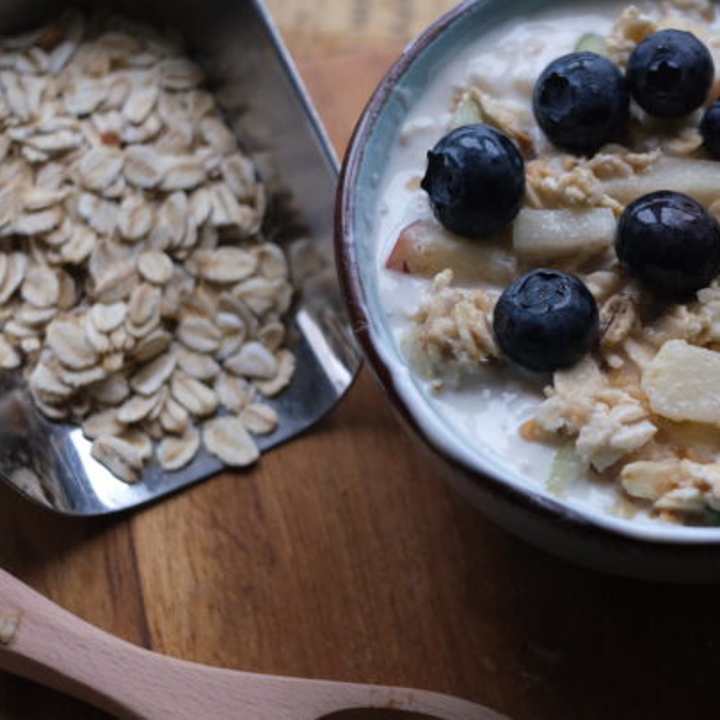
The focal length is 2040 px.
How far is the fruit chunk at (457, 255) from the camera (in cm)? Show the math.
Edge pixels: (395, 240), (517, 269)
Physical size: about 2.3 cm
Size in pixels = sqrt((517 - 395)^2 + (269 - 240)^2) = 125 px
Depth = focal length * physical size / size in pixels = 2040 * 2.3 / 125 = 37.5 cm
